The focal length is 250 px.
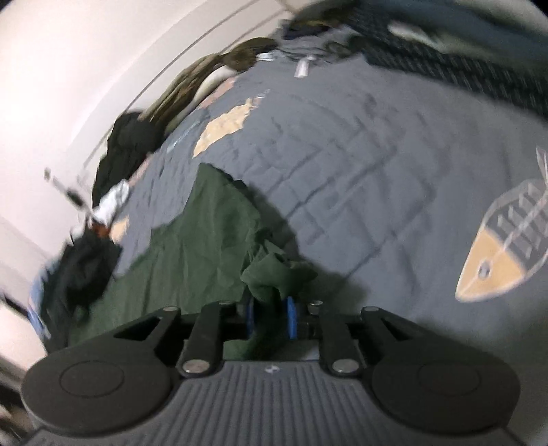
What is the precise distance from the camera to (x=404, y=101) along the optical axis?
24.0 cm

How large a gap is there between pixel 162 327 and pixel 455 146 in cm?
24.3

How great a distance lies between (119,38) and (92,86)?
1.194 ft

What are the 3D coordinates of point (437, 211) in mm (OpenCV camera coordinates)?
(123, -14, 159)

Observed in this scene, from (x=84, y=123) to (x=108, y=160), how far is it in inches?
19.44

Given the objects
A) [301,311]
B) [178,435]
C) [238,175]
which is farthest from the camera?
[238,175]

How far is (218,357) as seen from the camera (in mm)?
61

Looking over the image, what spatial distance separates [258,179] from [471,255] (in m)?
0.279

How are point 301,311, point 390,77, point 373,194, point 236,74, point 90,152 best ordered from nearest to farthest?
point 301,311, point 373,194, point 390,77, point 236,74, point 90,152

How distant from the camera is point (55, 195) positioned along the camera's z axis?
4.927ft

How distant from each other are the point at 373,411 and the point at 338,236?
6.93 inches

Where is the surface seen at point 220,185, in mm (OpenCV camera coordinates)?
(-57, -51, 283)

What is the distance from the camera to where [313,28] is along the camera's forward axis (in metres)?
0.442

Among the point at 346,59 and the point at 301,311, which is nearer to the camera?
the point at 301,311

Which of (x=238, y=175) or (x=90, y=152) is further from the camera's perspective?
(x=90, y=152)

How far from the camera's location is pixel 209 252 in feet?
0.832

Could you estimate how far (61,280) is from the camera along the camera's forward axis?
1.580 feet

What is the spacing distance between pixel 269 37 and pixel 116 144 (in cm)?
108.6

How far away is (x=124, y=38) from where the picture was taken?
1.063 m

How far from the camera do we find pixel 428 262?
147mm

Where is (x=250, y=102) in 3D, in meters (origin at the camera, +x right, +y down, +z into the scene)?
(-0.052, -0.341, 0.616)

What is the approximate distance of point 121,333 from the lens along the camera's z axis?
0.225 ft

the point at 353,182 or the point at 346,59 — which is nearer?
the point at 353,182
